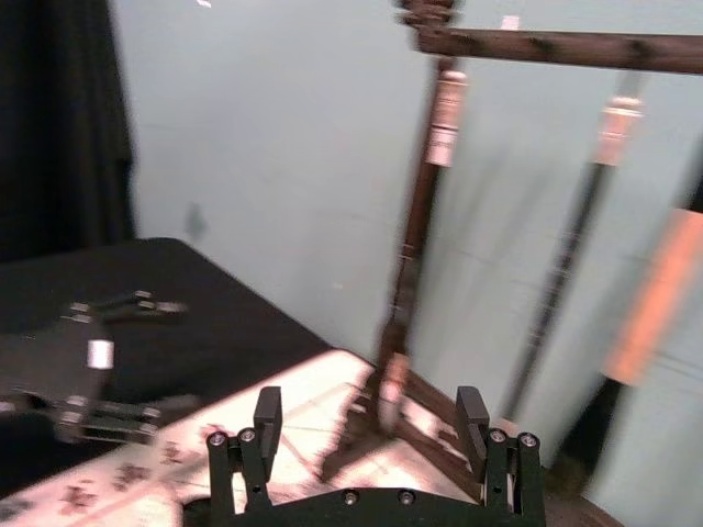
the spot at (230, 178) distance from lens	790 millimeters
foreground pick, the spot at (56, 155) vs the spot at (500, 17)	the spot at (500, 17)
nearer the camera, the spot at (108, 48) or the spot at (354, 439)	the spot at (354, 439)
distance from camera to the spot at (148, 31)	735 millimeters
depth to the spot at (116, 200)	806 millimeters
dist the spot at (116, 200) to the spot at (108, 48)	261 millimeters
